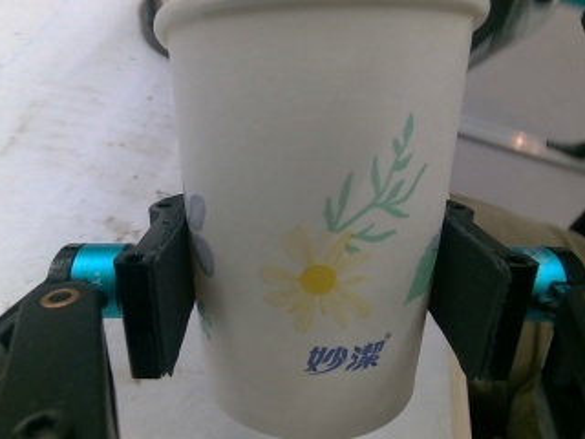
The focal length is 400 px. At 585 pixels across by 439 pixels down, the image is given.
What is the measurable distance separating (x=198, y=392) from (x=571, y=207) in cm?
132.6

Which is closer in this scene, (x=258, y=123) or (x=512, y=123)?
(x=258, y=123)

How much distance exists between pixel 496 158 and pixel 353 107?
134.5 cm

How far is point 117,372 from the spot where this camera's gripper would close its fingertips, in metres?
0.115

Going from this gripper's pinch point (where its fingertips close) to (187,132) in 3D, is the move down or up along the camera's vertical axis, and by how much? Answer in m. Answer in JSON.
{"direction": "up", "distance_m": 0.025}

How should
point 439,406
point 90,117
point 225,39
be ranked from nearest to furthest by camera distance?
point 225,39
point 439,406
point 90,117

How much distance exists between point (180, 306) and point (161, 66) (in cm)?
25.1

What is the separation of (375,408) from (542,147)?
4.768ft

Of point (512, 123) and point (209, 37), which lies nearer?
point (209, 37)

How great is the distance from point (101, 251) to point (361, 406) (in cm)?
6.6

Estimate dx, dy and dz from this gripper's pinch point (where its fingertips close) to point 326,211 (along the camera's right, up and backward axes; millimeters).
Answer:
(3, 9, 41)

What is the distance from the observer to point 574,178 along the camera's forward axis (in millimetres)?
1254

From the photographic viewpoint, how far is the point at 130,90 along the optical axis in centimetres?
26.7

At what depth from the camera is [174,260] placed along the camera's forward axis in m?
0.082

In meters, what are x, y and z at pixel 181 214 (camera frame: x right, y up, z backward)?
(-0.026, 0.001, -0.092)

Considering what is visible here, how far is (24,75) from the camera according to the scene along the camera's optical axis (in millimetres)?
260

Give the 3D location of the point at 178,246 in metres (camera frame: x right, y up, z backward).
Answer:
(-0.025, -0.006, -0.084)

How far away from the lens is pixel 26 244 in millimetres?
195

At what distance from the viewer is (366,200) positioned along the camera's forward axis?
7.4cm

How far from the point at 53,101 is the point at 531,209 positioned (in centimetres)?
123.5

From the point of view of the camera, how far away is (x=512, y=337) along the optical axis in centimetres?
7.6

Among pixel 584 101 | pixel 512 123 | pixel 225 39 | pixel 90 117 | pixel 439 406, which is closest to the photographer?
pixel 225 39

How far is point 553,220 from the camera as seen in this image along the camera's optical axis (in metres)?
1.150

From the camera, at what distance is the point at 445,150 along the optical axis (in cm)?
7.9

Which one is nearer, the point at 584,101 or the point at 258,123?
the point at 258,123

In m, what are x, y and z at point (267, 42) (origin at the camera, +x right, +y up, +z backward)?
(-0.004, 0.029, -0.065)

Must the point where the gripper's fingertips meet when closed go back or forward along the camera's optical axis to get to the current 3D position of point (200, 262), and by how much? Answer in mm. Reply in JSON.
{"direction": "back", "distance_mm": 27}
